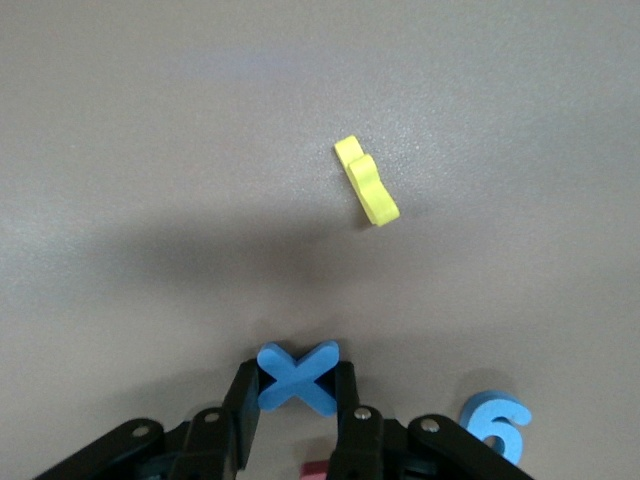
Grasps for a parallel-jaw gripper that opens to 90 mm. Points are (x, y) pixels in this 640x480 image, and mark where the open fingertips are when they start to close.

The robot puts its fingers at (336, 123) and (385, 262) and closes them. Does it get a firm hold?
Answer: Yes

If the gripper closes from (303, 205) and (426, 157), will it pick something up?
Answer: Yes

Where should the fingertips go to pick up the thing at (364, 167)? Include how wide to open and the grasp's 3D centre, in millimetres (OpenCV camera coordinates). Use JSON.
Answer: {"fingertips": [[331, 210], [406, 172]], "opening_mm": 31, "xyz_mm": [17, -18, 142]}

